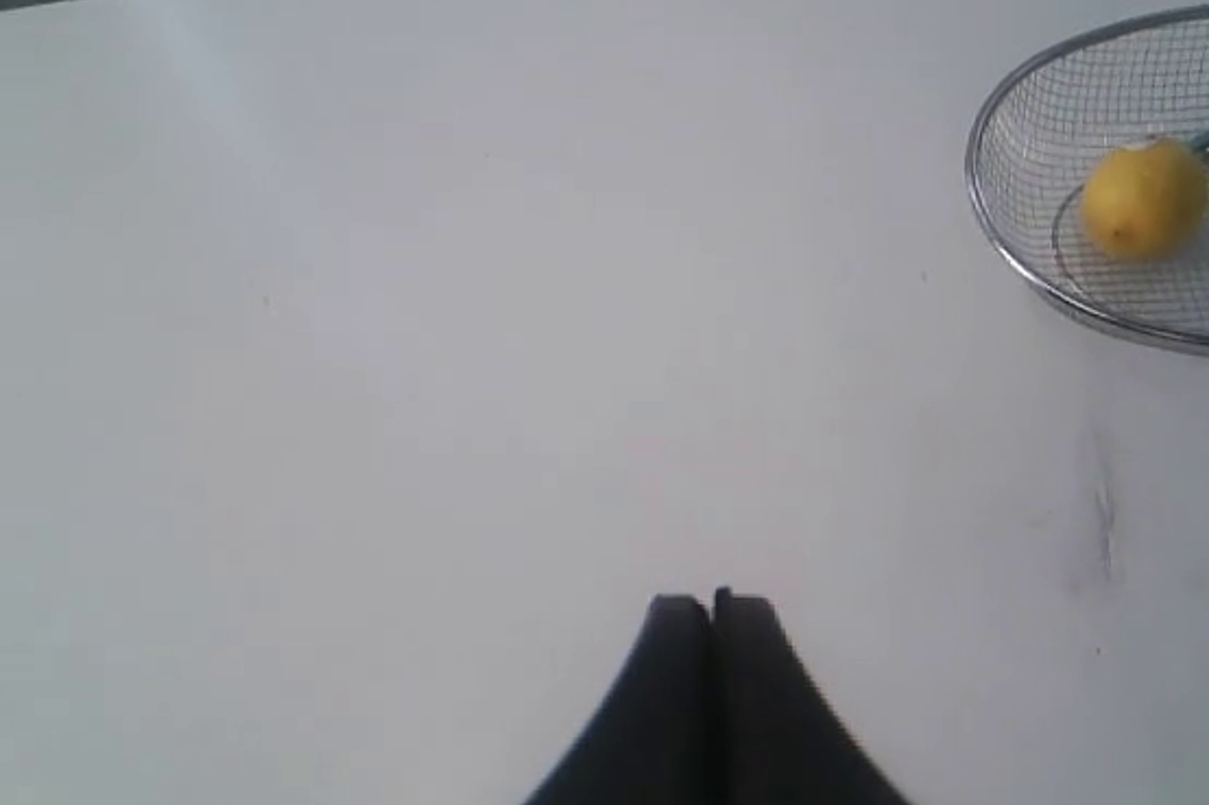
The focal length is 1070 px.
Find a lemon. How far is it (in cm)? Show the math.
Position in the image: (1146, 195)
Edge pixels: (1134, 150), (1156, 256)
Size in pixels = sqrt((1156 - 1134)^2 + (256 - 150)^2) = 108 px
Physical size ≈ 5.2 cm
Distance = focal length * physical size / size in pixels = 1070 * 5.2 / 108 = 51.5 cm
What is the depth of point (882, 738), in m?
0.456
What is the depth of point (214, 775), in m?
0.477
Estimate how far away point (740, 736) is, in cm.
8.7
